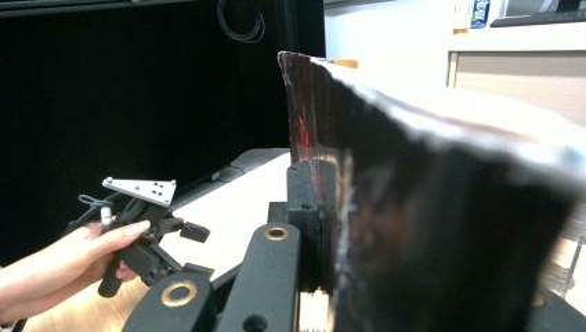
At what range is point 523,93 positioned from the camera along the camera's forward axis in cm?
121.2

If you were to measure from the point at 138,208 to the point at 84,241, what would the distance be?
70 millimetres

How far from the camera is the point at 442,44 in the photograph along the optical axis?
1359 millimetres

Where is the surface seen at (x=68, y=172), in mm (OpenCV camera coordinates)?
(-883, 25, 1177)

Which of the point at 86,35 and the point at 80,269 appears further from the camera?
the point at 86,35

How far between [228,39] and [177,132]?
0.555 meters

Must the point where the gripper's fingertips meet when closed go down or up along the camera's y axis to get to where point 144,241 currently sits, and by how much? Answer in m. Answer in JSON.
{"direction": "down", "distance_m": 0.085}

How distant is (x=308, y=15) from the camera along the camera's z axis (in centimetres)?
157.2

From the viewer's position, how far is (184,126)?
4.973 feet

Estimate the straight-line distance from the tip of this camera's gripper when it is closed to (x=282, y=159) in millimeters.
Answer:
633

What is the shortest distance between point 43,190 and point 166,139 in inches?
20.38

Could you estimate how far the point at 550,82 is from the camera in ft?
3.735

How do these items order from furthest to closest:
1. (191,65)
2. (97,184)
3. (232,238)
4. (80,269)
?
1. (191,65)
2. (97,184)
3. (232,238)
4. (80,269)

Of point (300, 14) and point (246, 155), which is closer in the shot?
point (300, 14)

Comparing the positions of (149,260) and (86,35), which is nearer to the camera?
(149,260)

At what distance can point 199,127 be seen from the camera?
1.589 metres

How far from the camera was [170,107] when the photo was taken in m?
1.434

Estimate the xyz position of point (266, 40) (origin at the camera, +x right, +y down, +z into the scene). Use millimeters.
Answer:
(-143, -690, 1654)

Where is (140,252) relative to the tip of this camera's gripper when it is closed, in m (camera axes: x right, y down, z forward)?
(-0.185, 0.094, 0.234)

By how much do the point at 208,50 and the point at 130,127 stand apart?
1.756ft

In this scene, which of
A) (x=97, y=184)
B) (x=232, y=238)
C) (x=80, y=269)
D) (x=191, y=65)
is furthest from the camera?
(x=191, y=65)

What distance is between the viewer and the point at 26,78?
101.6cm

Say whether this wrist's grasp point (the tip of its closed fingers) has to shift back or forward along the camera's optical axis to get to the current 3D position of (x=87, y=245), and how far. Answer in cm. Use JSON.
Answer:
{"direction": "forward", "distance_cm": 21.7}

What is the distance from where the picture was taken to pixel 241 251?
1.562 ft

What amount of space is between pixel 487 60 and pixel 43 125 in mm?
1758

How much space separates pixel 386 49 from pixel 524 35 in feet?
1.901

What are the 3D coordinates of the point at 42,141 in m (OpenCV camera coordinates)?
(-0.915, -0.088, 1.090)
